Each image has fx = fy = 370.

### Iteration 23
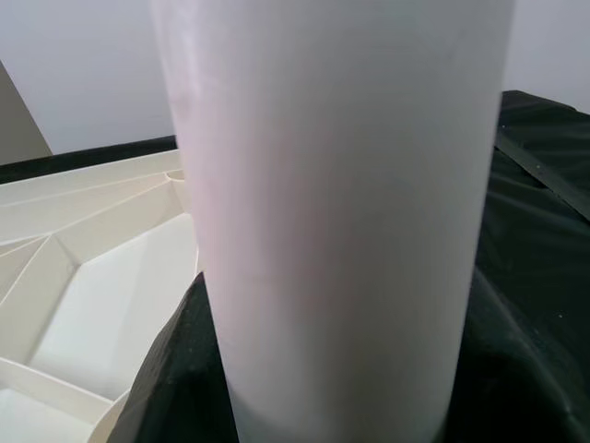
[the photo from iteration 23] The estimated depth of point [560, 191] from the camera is 32.6 centimeters.

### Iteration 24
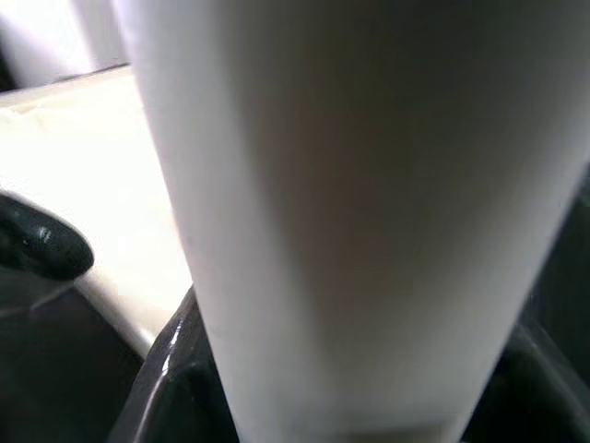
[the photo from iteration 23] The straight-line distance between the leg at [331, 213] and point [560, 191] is 35.8 centimeters.

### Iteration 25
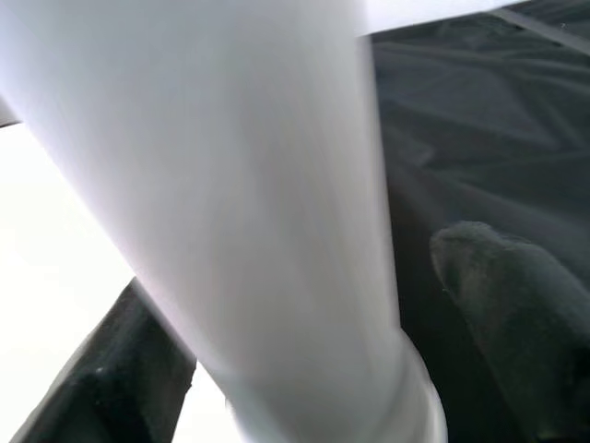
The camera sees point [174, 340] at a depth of 7.3 centimeters.

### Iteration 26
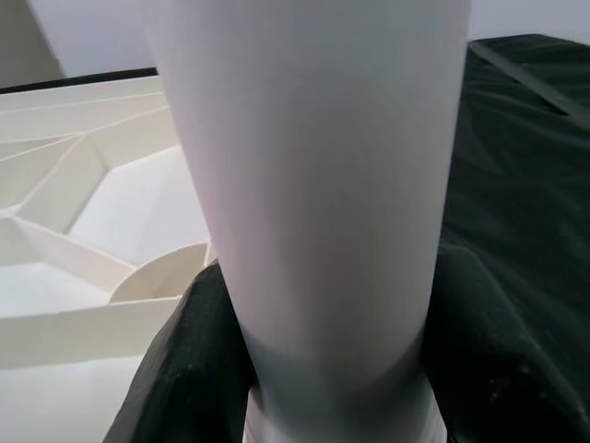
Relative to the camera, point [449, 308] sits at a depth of 6.0 centimeters.
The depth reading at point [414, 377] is 6.6 centimeters.

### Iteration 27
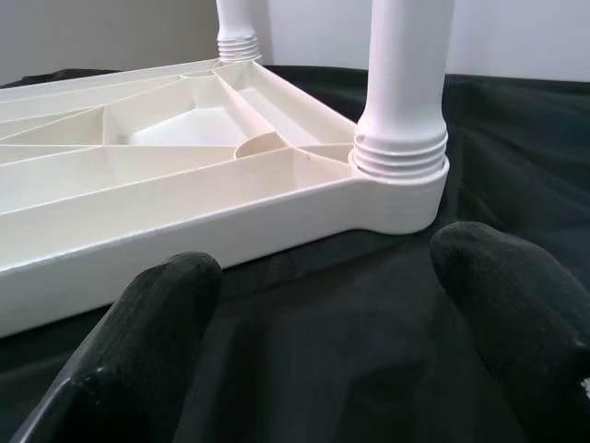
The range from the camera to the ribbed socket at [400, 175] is 16.9 centimeters.
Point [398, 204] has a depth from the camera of 17.6 centimeters.
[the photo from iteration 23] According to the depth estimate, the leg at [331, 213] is 5.1 centimeters from the camera.
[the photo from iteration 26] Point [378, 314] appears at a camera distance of 5.4 centimeters.
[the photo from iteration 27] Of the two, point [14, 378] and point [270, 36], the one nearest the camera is point [14, 378].
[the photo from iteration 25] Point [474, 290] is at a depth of 8.0 centimeters.
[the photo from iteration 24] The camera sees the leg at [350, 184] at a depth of 4.5 centimeters.
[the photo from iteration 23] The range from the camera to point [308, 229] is 5.2 centimeters.
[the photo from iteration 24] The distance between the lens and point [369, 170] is 4.4 centimeters.
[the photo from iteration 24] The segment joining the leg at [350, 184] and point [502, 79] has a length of 2.1 centimeters.
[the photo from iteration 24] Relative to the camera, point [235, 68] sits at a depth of 4.2 centimeters.
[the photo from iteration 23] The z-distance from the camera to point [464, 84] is 4.7 centimeters.
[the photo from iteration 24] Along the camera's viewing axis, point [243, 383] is 5.7 centimeters out.
